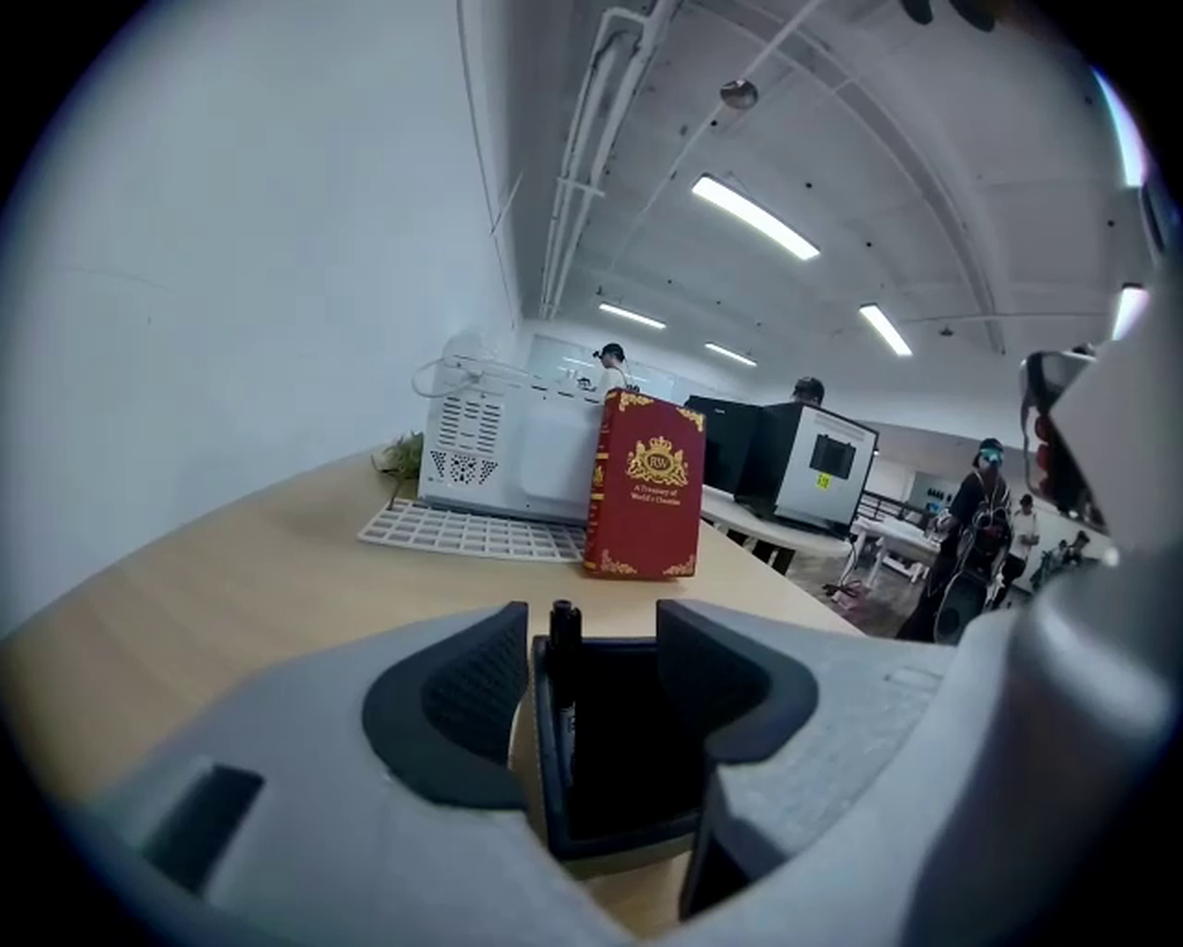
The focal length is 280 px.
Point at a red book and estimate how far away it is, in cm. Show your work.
Location: (644, 487)
Endpoints: (636, 580), (654, 398)
Apparent span = sqrt((654 - 636)^2 + (580 - 398)^2) = 183 px
Real span: about 28.0 cm
Depth = focal length * real span / apparent span = 280 * 28.0 / 183 = 42.8 cm
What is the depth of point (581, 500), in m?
0.47
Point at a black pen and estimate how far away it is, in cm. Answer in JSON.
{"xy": [566, 637], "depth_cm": 10.6}
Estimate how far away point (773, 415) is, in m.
1.09
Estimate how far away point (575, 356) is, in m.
5.14
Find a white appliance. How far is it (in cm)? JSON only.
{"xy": [498, 444], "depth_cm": 44.8}
